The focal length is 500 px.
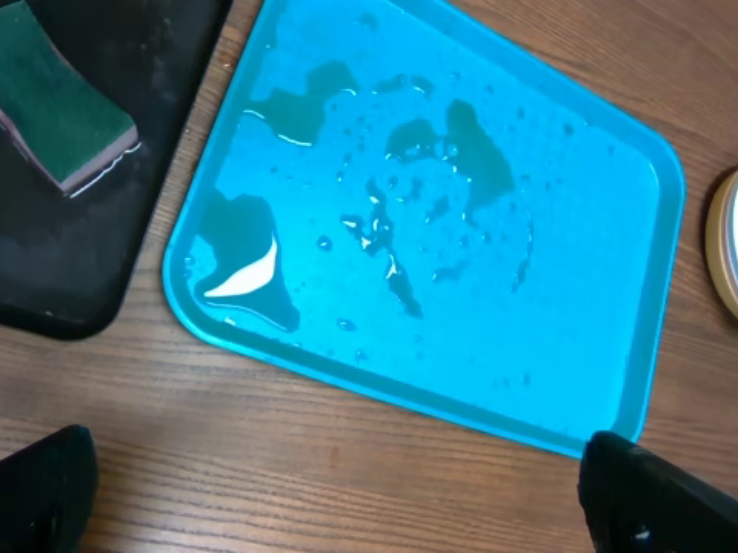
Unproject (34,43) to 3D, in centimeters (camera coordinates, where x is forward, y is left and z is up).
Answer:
(26.0, 18.3, 12.8)

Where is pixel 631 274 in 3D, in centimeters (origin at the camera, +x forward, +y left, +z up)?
(46.6, -23.7, 0.2)

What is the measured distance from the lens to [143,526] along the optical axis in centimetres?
29.1

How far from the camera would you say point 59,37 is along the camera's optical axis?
0.289 m

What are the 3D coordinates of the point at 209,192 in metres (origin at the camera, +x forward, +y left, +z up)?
(0.318, 0.104, 0.054)

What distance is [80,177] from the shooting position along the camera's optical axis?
0.899 feet

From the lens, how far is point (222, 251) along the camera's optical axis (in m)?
0.319

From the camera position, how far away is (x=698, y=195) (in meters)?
0.516

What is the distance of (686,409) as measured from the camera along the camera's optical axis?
1.591 feet

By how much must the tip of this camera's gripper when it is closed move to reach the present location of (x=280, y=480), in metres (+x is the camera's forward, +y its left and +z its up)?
(0.232, 0.052, -0.101)

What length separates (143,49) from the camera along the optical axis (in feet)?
1.010

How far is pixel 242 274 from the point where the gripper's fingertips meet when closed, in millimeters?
244

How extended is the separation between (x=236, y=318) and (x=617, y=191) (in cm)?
36.0

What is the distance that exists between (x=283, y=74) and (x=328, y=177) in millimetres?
78

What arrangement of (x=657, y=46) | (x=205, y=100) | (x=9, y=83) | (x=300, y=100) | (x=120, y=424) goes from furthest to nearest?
1. (x=657, y=46)
2. (x=300, y=100)
3. (x=205, y=100)
4. (x=120, y=424)
5. (x=9, y=83)

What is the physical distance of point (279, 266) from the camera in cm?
33.4

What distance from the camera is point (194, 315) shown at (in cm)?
30.4

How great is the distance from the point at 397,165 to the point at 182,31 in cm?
17.2

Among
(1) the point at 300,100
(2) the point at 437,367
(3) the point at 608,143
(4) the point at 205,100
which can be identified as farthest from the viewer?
(3) the point at 608,143

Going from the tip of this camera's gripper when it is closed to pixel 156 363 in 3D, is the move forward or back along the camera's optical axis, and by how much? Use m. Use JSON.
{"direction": "forward", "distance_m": 0.206}

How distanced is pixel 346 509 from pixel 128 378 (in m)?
0.172

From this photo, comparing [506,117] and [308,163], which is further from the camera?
[506,117]

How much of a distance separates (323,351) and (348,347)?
0.060 ft

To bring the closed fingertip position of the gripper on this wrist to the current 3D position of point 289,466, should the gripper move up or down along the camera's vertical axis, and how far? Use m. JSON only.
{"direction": "down", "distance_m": 0.093}

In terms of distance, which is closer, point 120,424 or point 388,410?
point 120,424

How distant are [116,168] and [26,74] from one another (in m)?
0.065

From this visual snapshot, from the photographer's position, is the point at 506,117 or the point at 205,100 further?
the point at 506,117
